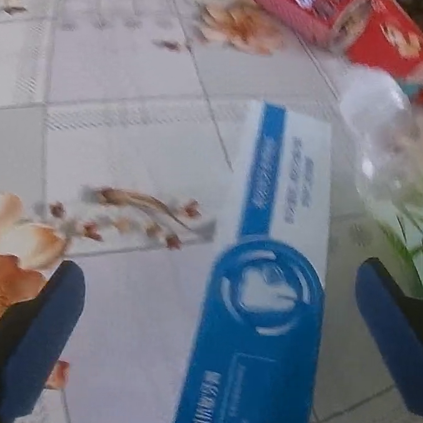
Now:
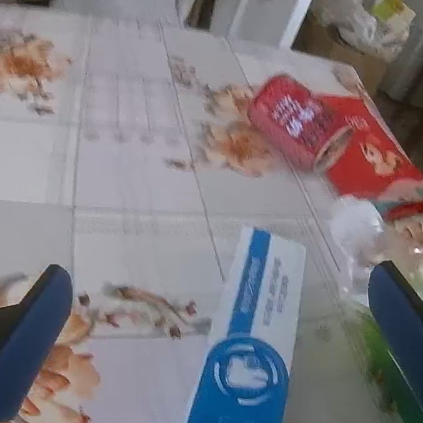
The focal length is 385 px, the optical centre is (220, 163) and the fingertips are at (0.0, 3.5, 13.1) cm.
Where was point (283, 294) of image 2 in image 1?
[308, 181]
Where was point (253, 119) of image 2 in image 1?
out of view
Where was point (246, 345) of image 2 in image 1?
[264, 252]
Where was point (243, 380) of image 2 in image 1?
[263, 301]
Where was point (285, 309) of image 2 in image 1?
[312, 201]
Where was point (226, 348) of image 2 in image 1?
[238, 257]
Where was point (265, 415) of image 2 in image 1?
[293, 348]
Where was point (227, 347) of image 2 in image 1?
[239, 255]
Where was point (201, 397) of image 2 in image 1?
[207, 331]
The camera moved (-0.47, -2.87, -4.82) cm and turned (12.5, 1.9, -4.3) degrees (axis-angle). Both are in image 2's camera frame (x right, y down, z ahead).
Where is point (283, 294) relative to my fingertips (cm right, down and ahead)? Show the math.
In image 1: (308, 181)
Lens distortion: too large to triangulate
Estimated depth ≈ 21.2 cm
Right of the camera ≈ 3.6 cm
Down from the camera ≈ 7.6 cm
From the fingertips = (right, down, depth) − fingertips = (3.6, 7.6, 21.2) − (0.0, 3.5, 13.1) = (3.6, 4.1, 8.1) cm
Would closing now pinch that exact spot? no
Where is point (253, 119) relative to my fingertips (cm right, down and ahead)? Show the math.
In image 1: out of view, so can't triangulate
Estimated depth ≈ 37.8 cm
Right of the camera = (x − centre x) × depth / focal length = (253 − 220) × 37.8 / 385 = 3.2 cm
Down from the camera = (y − centre y) × depth / focal length = (119 − 163) × 37.8 / 385 = -4.3 cm
From the fingertips = (right, down, depth) − fingertips = (3.2, -4.3, 37.8) − (0.0, 3.5, 13.1) = (3.2, -7.8, 24.7) cm
Would closing now pinch that exact spot? no
